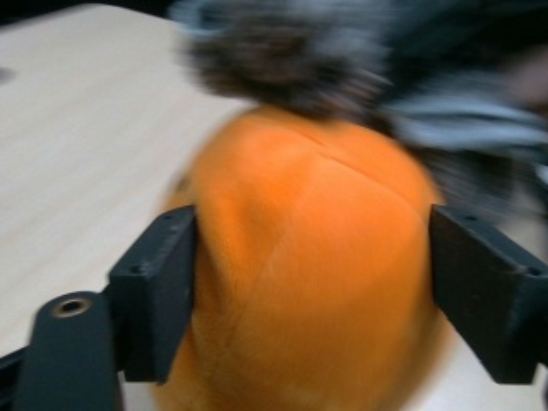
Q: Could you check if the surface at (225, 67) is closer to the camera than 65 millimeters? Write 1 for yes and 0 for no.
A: 0
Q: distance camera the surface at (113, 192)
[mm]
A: Relative to the camera, the surface at (113, 192) sits at a depth of 265 millimeters.
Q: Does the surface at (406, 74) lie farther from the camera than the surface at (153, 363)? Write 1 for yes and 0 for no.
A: 1
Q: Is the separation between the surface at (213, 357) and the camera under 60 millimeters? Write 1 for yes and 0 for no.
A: 0
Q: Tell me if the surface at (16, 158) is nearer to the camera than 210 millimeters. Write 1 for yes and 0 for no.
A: 0
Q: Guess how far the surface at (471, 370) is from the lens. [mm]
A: The z-distance from the camera to the surface at (471, 370) is 191 millimeters.
